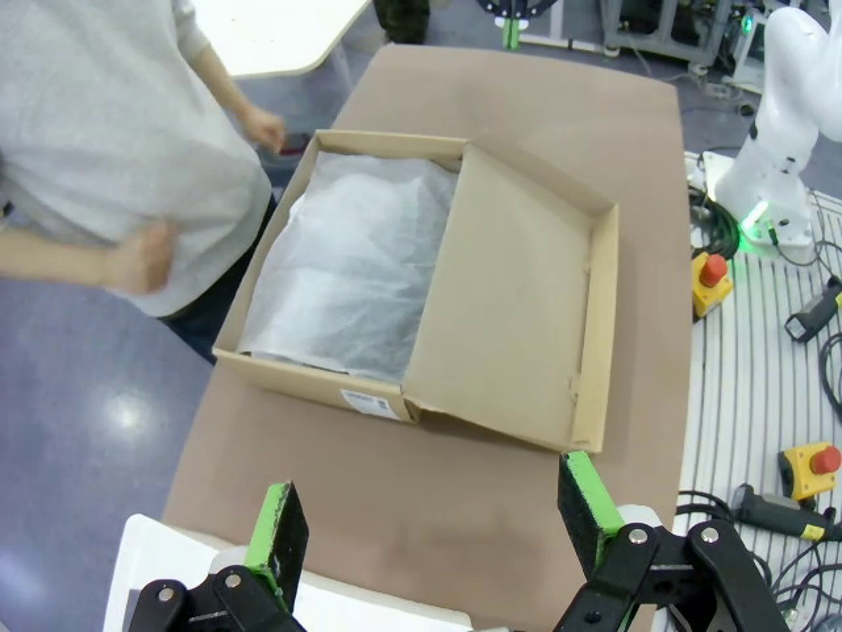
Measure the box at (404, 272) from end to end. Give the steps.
True size ≈ 44.2 cm
Endpoints: (258, 245), (615, 311)
Apparent size = √((615 - 258)² + (311 - 245)²) = 363 px
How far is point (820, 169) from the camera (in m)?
1.596
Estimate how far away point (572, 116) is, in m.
0.717
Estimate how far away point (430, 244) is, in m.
0.573
